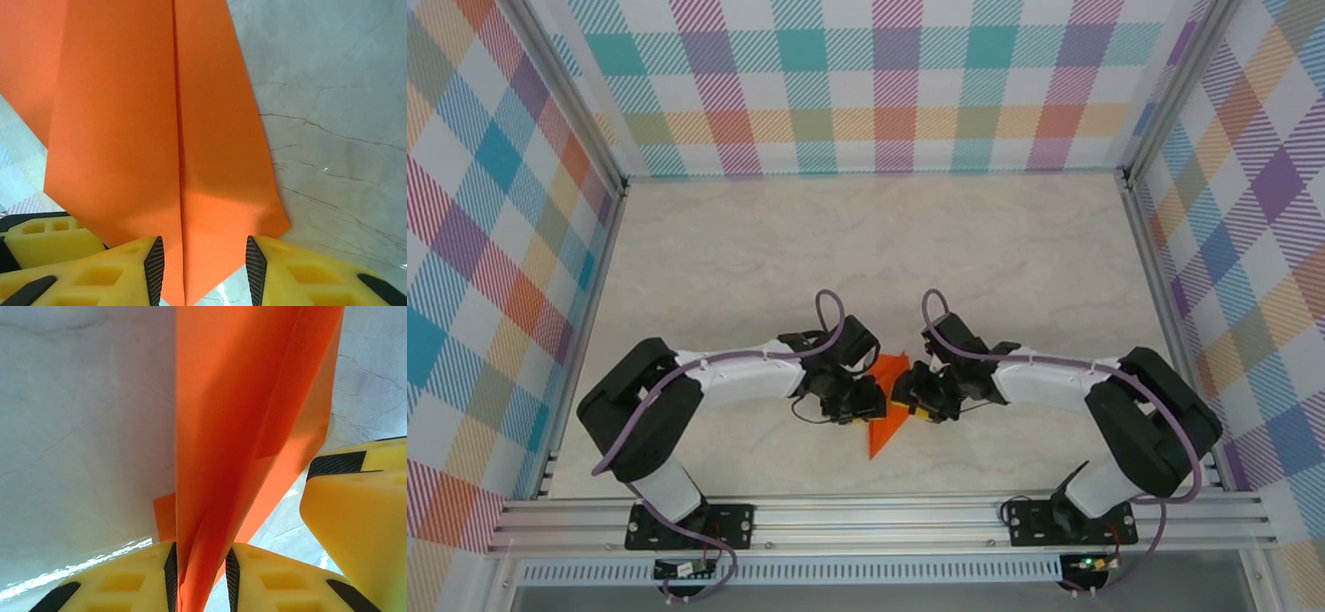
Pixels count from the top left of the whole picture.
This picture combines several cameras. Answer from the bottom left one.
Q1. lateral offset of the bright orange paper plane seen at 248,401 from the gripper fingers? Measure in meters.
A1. 0.016 m to the right.

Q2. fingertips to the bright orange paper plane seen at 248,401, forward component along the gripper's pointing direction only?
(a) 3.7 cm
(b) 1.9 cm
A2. b

